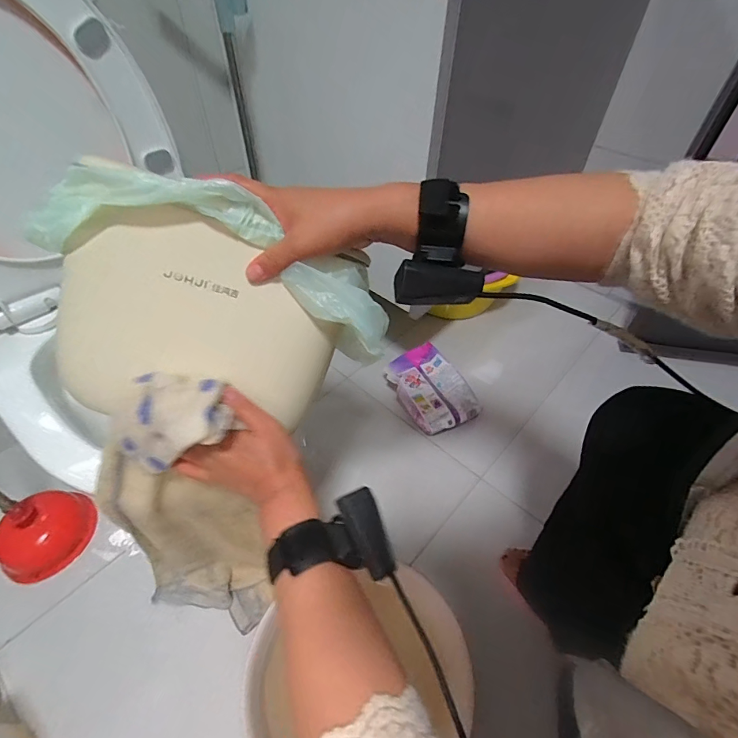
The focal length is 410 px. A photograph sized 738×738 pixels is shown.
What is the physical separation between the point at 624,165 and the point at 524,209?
3.562 feet

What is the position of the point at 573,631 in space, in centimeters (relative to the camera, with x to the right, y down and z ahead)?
(31.6, 40.5, 63.2)

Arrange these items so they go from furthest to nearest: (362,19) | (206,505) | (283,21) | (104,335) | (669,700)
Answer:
(283,21)
(362,19)
(206,505)
(104,335)
(669,700)

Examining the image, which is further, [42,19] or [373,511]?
[42,19]

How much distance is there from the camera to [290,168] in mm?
976

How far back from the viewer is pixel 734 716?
164 millimetres

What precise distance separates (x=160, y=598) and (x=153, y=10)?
98.5 cm

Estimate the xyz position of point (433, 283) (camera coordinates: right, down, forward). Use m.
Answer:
(0.052, -0.069, 0.331)

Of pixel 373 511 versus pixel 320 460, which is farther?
pixel 320 460

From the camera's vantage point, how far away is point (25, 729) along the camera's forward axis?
590 mm

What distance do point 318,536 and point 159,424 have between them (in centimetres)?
15.7

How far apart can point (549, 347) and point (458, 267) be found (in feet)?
2.222

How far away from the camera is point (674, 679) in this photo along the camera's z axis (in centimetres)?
18.7

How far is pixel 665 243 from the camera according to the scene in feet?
0.901

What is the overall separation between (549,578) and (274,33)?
3.230ft

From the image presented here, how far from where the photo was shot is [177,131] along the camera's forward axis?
0.857 m

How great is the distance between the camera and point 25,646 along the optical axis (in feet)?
2.165

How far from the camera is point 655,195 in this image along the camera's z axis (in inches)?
10.99

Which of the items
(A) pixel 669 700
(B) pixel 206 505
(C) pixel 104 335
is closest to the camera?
(A) pixel 669 700

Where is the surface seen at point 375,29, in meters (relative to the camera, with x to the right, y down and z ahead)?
(0.009, -0.502, 0.606)

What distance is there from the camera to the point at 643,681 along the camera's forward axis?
0.204 metres

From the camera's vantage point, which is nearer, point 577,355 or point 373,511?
point 373,511

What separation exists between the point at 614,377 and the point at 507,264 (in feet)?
2.309
